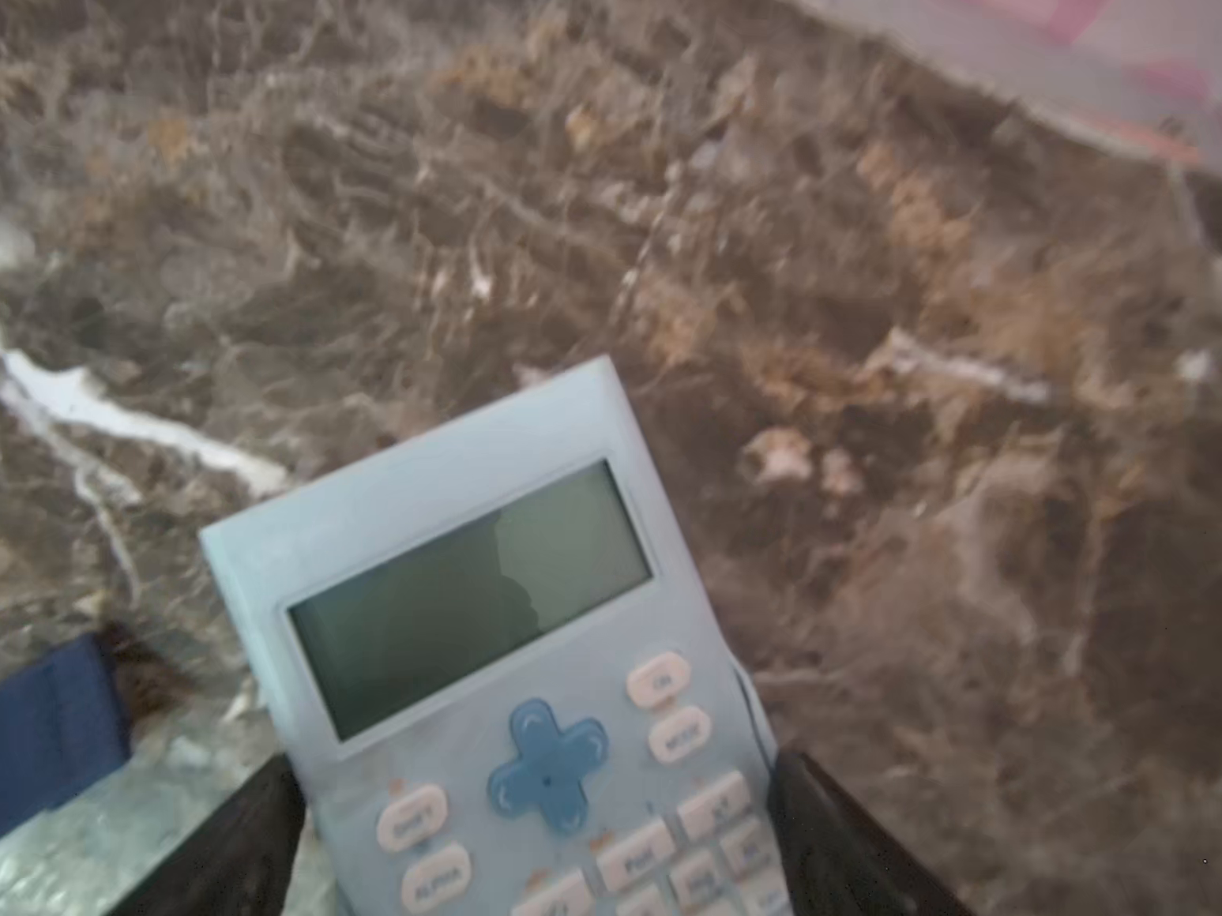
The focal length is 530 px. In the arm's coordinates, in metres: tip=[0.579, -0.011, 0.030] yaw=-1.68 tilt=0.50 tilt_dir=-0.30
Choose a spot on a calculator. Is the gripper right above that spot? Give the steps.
Calculator: pixel (470, 591)
Where the gripper would land: (536, 746)
Offset right in the picture ~ -0.012 m
Offset up in the picture ~ 0.026 m
Picture right, in the arm's axes = (cos(yaw), sin(yaw)) = (cos(-1.68), sin(-1.68)) = (-0.109, -0.994)
Picture up, in the arm's axes = (-sin(yaw), cos(yaw)) = (0.994, -0.109)
Move = offset right * picture right + offset up * picture up = -0.012 * (-0.109, -0.994) + 0.026 * (0.994, -0.109) = (0.027, 0.009) m
Target = tip + move = (0.579, -0.011) + (0.027, 0.009) = (0.606, -0.002) m
Length of the move = sqrt(0.027**2 + 0.009**2) = 0.028 m
Lined up (within 0.02 m)? 0.028 >= 0.02, so no
